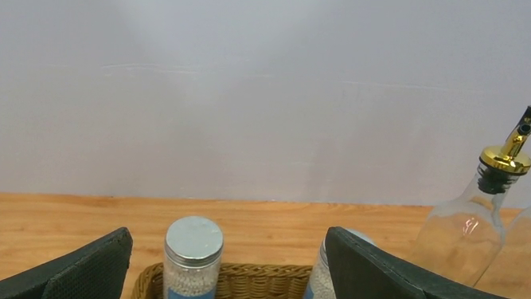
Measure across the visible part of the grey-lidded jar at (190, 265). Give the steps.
Physical size: about 5.3 cm
Edge pixels: (164, 264), (219, 267)
Size in the image = sqrt((219 - 164)^2 + (267 - 264)^2) = 55 px
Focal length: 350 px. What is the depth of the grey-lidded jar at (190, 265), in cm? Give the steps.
Distance from the camera = focal length * physical size / size in the image = 350 * 5.3 / 55 = 33.7 cm
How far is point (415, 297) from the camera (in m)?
0.08
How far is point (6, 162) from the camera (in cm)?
57.9
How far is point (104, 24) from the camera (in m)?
0.47
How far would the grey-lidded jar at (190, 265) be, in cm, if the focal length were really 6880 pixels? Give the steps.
Distance from the camera = focal length * physical size / size in the image = 6880 * 5.3 / 55 = 663.0 cm
